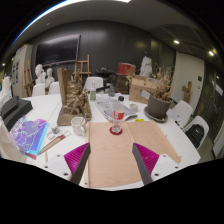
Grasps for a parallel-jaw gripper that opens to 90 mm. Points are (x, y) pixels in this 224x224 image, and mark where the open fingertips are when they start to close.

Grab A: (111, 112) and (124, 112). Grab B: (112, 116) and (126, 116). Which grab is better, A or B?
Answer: A

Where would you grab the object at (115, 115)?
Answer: [[111, 110], [124, 110]]

